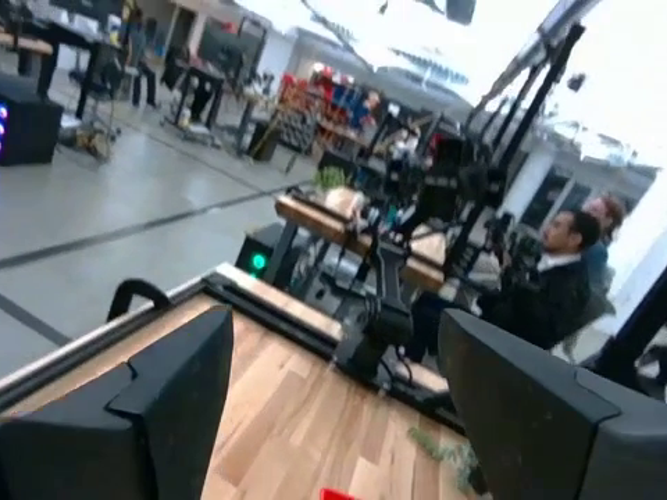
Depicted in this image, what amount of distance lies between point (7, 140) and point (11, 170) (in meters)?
0.202

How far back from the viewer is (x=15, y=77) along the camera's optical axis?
3.240 meters

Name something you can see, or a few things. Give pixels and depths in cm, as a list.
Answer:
- seated person (556, 284): 201.0 cm

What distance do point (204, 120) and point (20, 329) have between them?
14.415 feet

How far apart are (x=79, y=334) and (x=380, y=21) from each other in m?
4.553

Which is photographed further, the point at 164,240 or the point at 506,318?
the point at 164,240

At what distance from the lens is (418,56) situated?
5.031 meters

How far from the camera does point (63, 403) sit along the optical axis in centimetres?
5.8

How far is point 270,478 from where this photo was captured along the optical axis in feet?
1.897

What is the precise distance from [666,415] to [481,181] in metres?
0.667

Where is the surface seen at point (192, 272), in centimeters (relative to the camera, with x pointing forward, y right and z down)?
(278.3, -89.0, 14.5)

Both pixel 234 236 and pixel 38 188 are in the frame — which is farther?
pixel 234 236

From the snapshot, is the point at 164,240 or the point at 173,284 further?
the point at 164,240

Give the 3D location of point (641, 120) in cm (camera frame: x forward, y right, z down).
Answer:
(471.3, 307.7, -130.1)

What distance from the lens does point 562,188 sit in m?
4.946

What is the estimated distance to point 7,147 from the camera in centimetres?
294.6

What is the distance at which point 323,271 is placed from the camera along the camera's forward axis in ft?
9.944

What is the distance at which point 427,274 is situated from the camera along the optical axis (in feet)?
6.173
